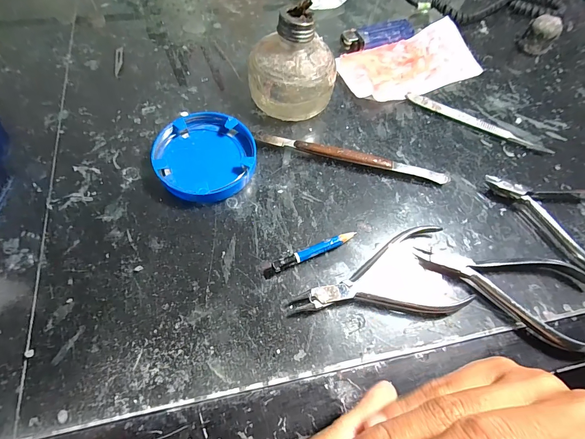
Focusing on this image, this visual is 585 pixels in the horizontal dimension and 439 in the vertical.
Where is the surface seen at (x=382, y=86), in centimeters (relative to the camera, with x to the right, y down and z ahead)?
(8.8, -13.0, 30.8)

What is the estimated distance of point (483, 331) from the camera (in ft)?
0.703

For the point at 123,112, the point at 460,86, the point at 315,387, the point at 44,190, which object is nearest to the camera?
the point at 315,387

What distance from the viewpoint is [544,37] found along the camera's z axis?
0.330 metres

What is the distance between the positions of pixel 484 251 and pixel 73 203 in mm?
314

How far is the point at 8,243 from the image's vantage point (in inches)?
8.63

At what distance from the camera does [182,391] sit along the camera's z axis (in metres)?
0.189

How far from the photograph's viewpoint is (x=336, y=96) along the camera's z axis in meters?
0.303

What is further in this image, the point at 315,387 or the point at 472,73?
the point at 472,73

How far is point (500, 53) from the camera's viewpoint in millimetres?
347

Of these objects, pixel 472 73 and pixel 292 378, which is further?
pixel 472 73

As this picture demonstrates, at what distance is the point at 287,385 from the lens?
0.195 m

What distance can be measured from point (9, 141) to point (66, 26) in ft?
0.490

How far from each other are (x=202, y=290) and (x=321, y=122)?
7.07 inches

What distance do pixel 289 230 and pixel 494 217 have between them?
0.166 m

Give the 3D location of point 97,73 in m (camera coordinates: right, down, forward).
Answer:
(-0.184, -0.138, 0.297)

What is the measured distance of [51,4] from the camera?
340 millimetres

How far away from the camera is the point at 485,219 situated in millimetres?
253

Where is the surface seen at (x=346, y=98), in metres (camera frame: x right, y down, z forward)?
(0.052, -0.117, 0.302)

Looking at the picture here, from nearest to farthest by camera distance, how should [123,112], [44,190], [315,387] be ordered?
[315,387], [44,190], [123,112]

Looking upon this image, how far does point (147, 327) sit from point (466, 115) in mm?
320

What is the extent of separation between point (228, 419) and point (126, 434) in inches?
2.25

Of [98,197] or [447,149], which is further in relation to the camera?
[447,149]
